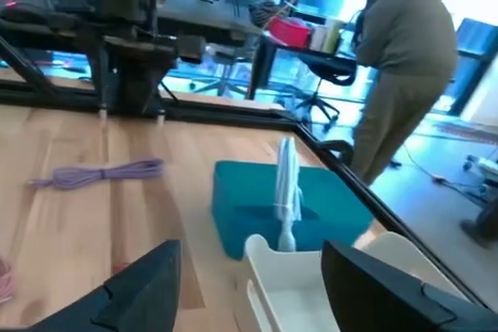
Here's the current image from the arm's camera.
On the screen, to get to the white bin located at (297, 321), which vertical direction does the teal bin located at (340, 225) need to take? down
Is the gripper located right or left of the white bin located at (297, 321) in the camera view? left
Relative to the teal bin located at (340, 225), is the gripper positioned on the left or the right in this image? left
